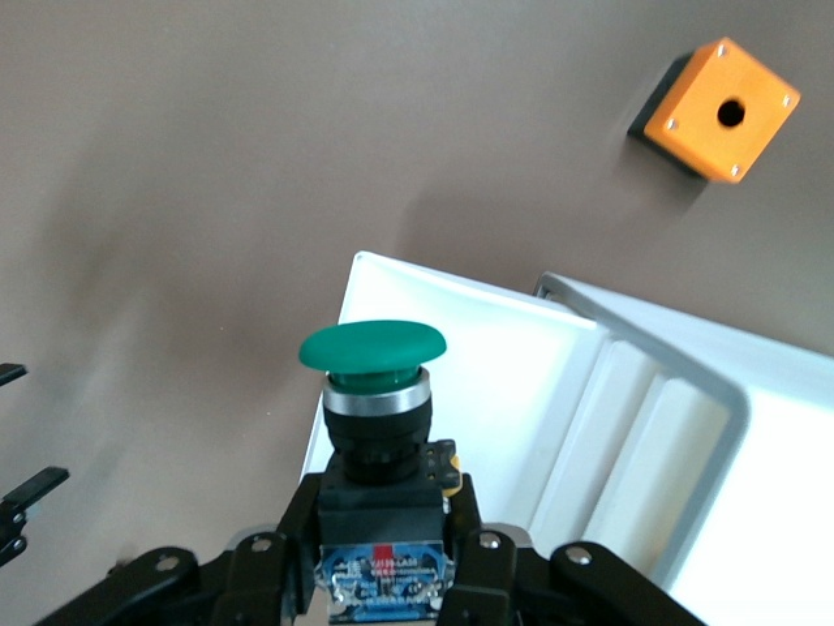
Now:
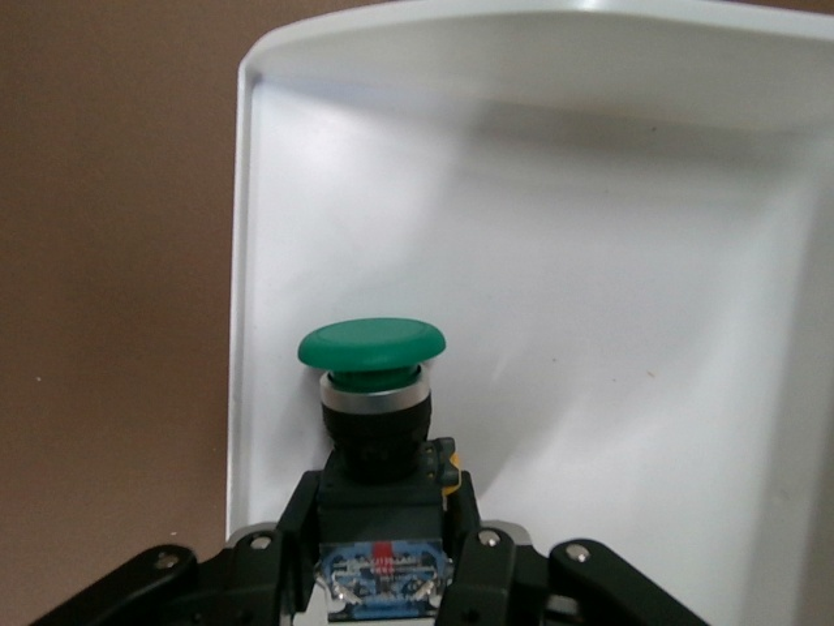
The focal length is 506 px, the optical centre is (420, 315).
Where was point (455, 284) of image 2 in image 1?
hidden
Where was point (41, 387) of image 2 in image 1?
[222, 329]
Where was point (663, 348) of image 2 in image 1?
[501, 379]
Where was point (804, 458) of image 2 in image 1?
[554, 435]
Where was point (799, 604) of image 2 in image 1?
[540, 493]
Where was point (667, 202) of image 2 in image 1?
[513, 323]
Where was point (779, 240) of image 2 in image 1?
[559, 346]
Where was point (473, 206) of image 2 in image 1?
[433, 311]
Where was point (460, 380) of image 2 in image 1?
hidden
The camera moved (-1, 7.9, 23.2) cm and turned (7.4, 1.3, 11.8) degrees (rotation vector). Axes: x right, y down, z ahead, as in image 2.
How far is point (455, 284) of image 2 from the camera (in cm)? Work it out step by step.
In image 1: hidden, so can't triangulate
Depth by eye ≈ 15.9 cm
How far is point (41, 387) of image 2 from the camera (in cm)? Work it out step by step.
In image 1: (222, 329)
Lens distortion: small
With the camera's turn undone = (222, 329) rotated by (-7.4, -1.3, -11.8) degrees = (219, 438)
Parallax in x = 219 − 41 = 178 px
Pixels from centre = 219 − 420 = -201 px
Depth = (focal length × move right − pixels from centre × move ahead) / parallax = (506 × (-1) − (-201) × 23.2) / 178 = (-506 − (-4663.2)) / 178 = 4157.2 / 178 = 23.4 cm
